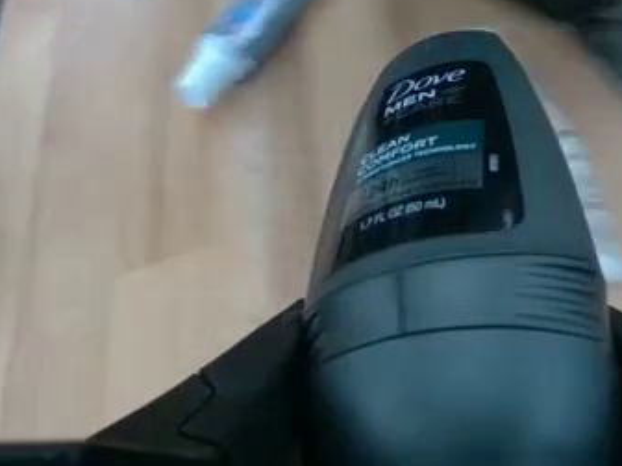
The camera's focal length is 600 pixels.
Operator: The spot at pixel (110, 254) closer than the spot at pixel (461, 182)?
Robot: no
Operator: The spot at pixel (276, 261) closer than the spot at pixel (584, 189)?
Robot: no
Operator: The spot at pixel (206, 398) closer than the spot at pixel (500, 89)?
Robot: yes
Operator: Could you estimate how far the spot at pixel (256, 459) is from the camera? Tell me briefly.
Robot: The range from the camera to the spot at pixel (256, 459) is 7.1 centimeters.
